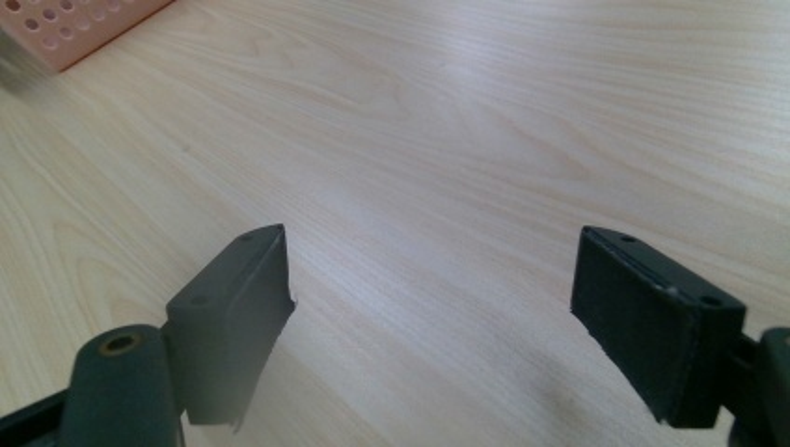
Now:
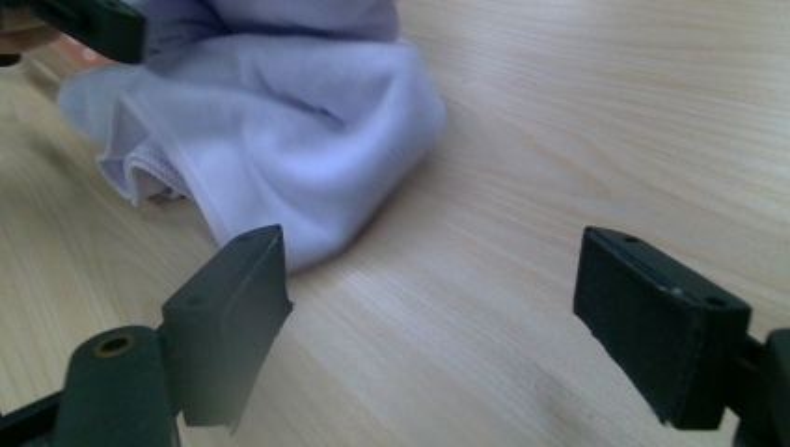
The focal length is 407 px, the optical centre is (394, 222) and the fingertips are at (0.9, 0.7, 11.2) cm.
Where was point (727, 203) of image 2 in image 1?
[705, 182]
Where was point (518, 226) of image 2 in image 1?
[497, 210]
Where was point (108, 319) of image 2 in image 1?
[74, 318]
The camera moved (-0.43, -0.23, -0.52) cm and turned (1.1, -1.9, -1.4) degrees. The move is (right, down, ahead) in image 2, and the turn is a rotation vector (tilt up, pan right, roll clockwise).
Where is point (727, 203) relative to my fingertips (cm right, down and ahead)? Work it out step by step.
Same point in image 1: (705, 182)
Lens distortion: small
Without the rotation = (705, 182) rotated by (-1.1, 1.9, 1.4) degrees = (727, 197)
Disparity in y = 197 − 203 = -6 px, too small to triangulate
Estimated depth ≈ 16.2 cm
Right of the camera ≈ 13.4 cm
Down from the camera ≈ -0.8 cm
Offset = (right, down, depth) − fingertips = (13.4, -0.8, 16.2) − (0.9, 0.7, 11.2) = (12.5, -1.5, 5.0) cm
Between the fingers? no
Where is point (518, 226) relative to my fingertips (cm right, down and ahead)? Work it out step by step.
Same point in image 1: (497, 210)
Lens distortion: small
Without the rotation = (497, 210) rotated by (-1.1, 1.9, 1.4) degrees = (512, 220)
Disparity in x = 512 − 518 = -6 px, too small to triangulate
Estimated depth ≈ 17.8 cm
Right of the camera = (x − centre x) × depth / focal length = (518 − 394) × 17.8 / 407 = 5.4 cm
Down from the camera = (y − centre y) × depth / focal length = (226 − 222) × 17.8 / 407 = 0.2 cm
Offset = (right, down, depth) − fingertips = (5.4, 0.2, 17.8) − (0.9, 0.7, 11.2) = (4.5, -0.5, 6.6) cm
Between the fingers? no
